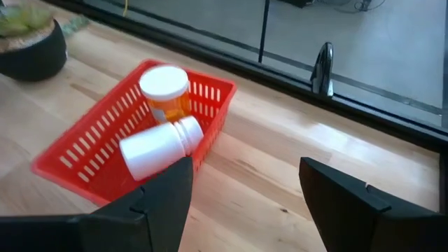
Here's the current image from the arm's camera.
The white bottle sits 11.7 cm from the gripper's fingertips.
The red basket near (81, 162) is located 16.9 cm from the end effector's fingertips.
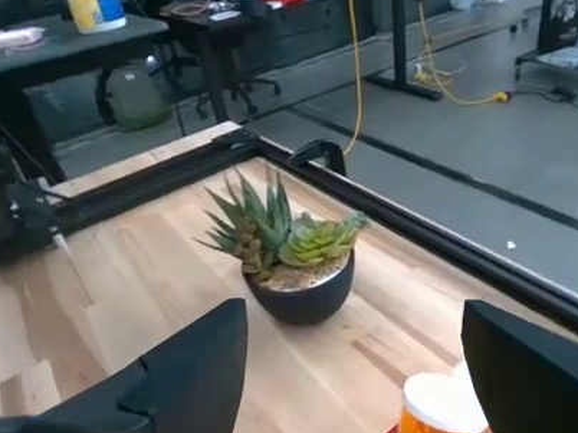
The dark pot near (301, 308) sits 29.1 cm from the gripper's fingertips.
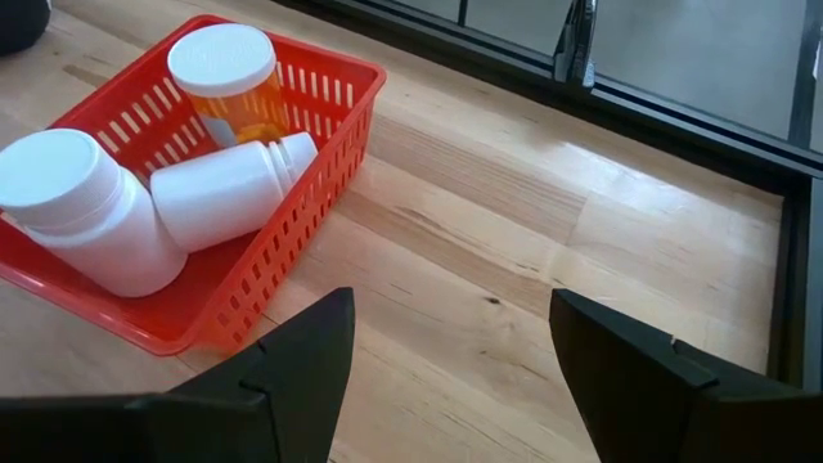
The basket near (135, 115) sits 18.4 cm from the gripper's fingertips.
